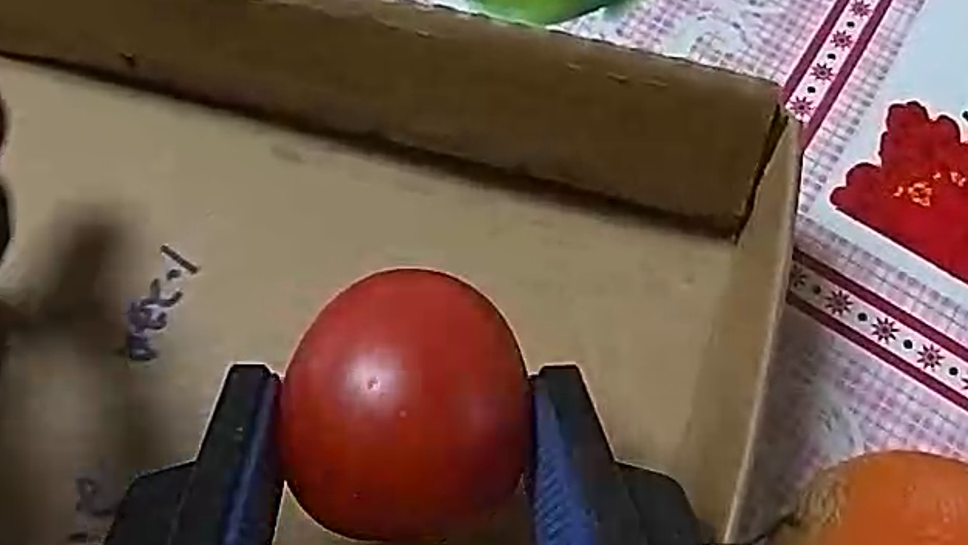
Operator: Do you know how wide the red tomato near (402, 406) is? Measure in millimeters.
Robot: roughly 29mm
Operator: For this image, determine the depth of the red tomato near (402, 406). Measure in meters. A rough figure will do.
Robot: roughly 0.10m
